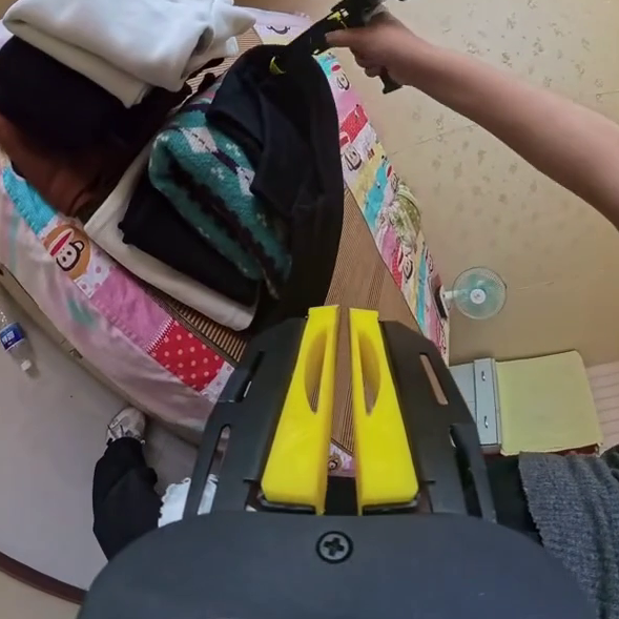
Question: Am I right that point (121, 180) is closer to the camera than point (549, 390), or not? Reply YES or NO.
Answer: YES.

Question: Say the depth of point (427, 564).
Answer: Approx. 0.04 m.

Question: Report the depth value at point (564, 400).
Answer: Approx. 1.65 m.

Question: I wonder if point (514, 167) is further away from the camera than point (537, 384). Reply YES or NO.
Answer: NO.

